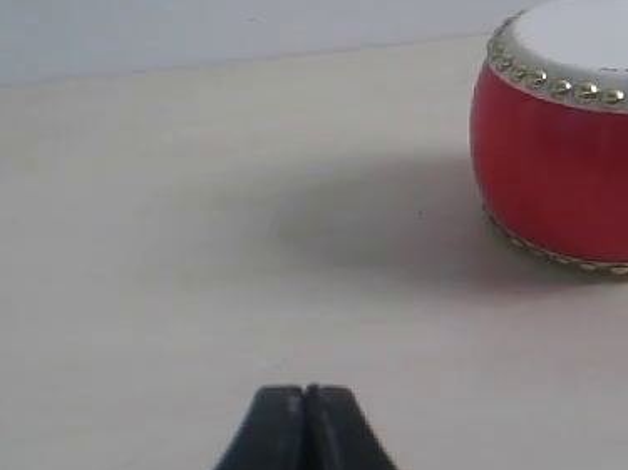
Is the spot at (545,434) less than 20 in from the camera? yes
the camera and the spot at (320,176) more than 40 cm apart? yes
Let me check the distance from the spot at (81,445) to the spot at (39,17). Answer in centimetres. around 40.3 cm
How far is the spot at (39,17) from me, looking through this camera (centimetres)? around 63.8 cm
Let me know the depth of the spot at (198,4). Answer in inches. around 24.9 in
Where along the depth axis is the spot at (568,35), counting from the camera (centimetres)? around 37.8 cm
